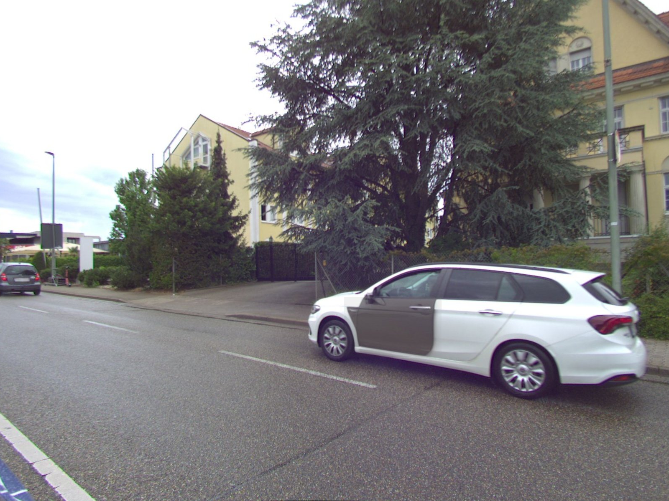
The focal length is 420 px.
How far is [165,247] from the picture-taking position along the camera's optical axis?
18183 mm

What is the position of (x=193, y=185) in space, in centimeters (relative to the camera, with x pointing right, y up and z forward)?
(-655, 293, 1909)

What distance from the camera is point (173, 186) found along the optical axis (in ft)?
61.3

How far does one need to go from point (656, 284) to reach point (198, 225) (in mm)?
17337

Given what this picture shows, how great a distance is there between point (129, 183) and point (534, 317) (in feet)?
160

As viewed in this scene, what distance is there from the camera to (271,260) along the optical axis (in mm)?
23249

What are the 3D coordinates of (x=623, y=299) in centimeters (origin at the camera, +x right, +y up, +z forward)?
(281, -47, 420)

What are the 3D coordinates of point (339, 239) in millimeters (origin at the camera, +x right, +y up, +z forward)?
(140, 338, 12781)

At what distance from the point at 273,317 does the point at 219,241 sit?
11.8m

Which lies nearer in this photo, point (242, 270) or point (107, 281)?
point (242, 270)

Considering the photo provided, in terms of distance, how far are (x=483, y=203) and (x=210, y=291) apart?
12.2m

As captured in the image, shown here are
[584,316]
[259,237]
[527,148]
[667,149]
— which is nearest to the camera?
[584,316]

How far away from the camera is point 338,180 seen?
12.4 m

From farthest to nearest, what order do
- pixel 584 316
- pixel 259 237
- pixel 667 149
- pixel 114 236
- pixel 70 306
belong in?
1. pixel 114 236
2. pixel 259 237
3. pixel 667 149
4. pixel 70 306
5. pixel 584 316

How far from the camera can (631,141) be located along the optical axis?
56.9 feet

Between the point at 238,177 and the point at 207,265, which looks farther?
the point at 238,177

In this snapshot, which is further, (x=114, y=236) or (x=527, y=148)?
(x=114, y=236)

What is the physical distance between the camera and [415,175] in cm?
1347

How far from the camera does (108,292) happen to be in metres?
20.6

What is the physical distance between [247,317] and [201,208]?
30.2 feet

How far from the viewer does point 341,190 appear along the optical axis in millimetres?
13036

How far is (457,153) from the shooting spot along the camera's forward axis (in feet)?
39.8

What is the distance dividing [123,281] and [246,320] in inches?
487
